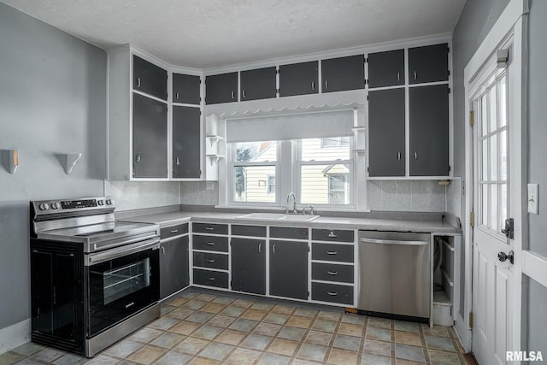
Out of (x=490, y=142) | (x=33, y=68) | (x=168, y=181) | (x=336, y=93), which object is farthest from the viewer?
(x=168, y=181)

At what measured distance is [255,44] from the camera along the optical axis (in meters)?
3.40

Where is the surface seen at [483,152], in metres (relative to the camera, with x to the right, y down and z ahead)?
(1.52, -0.22, 2.35)

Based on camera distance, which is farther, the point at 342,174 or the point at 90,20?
the point at 342,174

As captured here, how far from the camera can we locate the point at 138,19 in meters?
2.86

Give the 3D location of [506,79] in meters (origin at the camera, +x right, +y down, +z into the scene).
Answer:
(1.26, -0.56, 1.76)

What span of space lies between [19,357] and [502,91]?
380cm

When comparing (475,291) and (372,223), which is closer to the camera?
(475,291)

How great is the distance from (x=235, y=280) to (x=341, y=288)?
1.19m

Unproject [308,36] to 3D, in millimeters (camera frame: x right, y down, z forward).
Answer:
(342, -1444, 3217)

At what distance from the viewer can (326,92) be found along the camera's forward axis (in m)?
3.61

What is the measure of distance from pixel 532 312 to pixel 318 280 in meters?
2.09

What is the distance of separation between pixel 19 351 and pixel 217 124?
3021mm

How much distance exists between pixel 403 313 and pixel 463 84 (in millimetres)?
2102

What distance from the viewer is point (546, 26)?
50.0 inches

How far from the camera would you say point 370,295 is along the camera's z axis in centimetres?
315

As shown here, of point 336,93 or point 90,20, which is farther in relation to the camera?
point 336,93

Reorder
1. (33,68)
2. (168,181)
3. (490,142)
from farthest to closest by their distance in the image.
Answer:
(168,181) > (33,68) > (490,142)

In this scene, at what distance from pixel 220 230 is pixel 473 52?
2.90 metres

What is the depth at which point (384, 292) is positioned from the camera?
3.10 m

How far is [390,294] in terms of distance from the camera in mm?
3082

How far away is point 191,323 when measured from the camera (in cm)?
307

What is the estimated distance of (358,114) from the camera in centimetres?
371
